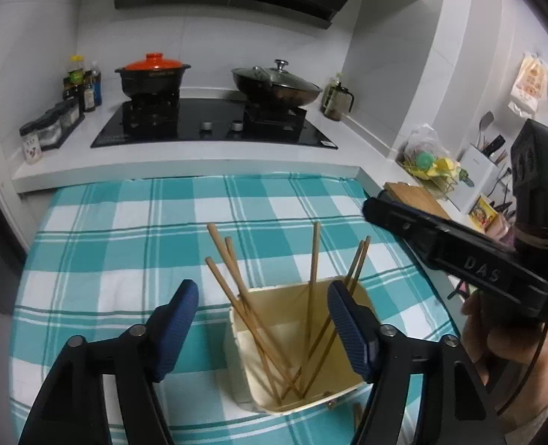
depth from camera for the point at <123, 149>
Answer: 468 millimeters
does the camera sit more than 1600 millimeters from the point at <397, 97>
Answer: nope
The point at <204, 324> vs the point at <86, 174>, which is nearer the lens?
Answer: the point at <204, 324>
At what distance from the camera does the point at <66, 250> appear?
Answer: 301 millimeters
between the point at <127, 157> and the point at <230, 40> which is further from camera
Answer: the point at <230, 40>
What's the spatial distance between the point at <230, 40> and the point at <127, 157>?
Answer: 702 millimeters
